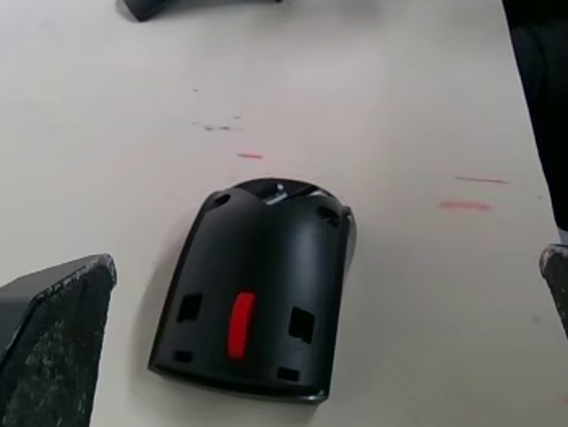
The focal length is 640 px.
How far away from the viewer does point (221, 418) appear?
0.204 meters

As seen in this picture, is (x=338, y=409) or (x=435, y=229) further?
(x=435, y=229)

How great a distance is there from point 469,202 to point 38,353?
9.28 inches

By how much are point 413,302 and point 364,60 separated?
0.599 ft

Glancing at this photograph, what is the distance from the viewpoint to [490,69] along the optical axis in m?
0.364

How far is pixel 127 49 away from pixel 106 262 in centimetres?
32.3

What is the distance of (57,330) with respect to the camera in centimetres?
7.9

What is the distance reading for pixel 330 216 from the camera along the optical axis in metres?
0.235

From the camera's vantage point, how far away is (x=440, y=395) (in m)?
0.208

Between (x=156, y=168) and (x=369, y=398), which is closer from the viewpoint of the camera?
(x=369, y=398)

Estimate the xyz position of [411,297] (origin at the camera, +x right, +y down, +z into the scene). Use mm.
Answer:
(48, 32, 240)

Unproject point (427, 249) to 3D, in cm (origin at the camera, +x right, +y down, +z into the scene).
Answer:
(5.8, 1.5, 25.9)

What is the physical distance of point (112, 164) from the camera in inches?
12.06

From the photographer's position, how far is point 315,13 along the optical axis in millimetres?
422

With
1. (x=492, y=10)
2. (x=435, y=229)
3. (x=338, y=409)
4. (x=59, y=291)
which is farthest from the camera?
(x=492, y=10)

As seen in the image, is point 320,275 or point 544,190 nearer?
point 320,275

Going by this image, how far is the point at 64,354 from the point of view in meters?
0.081

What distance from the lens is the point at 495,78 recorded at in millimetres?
357

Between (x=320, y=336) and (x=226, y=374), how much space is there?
0.104 ft

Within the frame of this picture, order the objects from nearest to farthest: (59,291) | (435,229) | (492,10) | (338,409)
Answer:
(59,291)
(338,409)
(435,229)
(492,10)

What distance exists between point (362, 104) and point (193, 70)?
103 mm

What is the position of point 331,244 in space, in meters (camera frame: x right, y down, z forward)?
(0.018, 0.011, 0.228)

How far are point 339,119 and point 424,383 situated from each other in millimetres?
160
